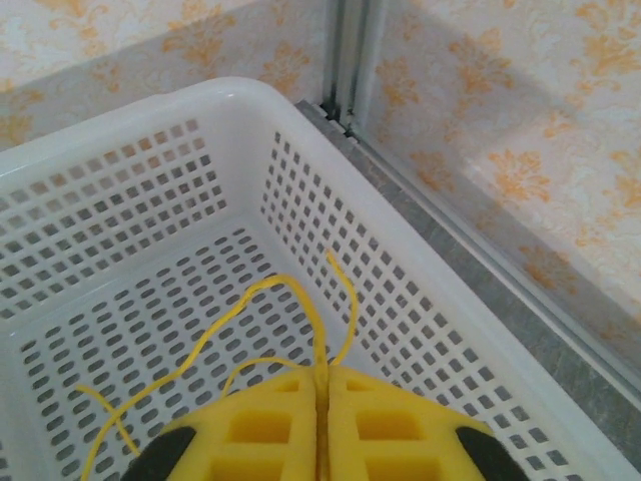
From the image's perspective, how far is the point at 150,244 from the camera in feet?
0.93

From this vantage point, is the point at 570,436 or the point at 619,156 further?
the point at 619,156

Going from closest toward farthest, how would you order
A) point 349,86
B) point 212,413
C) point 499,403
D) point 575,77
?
1. point 212,413
2. point 499,403
3. point 575,77
4. point 349,86

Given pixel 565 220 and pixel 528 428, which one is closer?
pixel 528 428

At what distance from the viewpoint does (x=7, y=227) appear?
0.719ft

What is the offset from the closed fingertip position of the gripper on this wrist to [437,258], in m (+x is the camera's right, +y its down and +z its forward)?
(0.054, -0.025, 0.097)

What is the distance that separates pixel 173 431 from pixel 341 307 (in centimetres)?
20.0

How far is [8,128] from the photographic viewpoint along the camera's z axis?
0.25 m

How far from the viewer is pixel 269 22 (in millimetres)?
320

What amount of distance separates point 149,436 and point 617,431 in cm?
29.9

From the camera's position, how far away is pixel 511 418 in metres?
0.18

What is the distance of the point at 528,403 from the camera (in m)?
0.17

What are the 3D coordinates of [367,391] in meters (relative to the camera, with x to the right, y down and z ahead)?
(0.008, 0.030, 0.076)

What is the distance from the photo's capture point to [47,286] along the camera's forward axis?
25.4 centimetres

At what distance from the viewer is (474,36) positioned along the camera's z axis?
0.932 ft

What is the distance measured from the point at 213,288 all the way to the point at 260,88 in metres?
0.14

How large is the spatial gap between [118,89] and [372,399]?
291 millimetres

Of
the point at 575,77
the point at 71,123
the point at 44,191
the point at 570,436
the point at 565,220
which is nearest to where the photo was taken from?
the point at 570,436

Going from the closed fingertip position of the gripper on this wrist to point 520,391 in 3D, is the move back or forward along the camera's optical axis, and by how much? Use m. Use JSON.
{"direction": "forward", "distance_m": 0.075}

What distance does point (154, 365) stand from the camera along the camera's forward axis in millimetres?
257

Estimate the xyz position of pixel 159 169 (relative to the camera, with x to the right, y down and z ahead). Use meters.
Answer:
(-0.107, -0.044, 0.254)

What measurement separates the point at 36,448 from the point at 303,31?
0.36 metres

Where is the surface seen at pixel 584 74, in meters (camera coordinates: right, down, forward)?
(0.161, -0.101, 0.241)

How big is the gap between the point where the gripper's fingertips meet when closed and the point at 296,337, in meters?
0.18

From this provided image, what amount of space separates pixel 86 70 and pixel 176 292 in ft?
0.52

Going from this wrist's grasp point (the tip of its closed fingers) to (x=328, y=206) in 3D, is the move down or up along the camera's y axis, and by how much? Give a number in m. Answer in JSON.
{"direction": "up", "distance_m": 0.053}
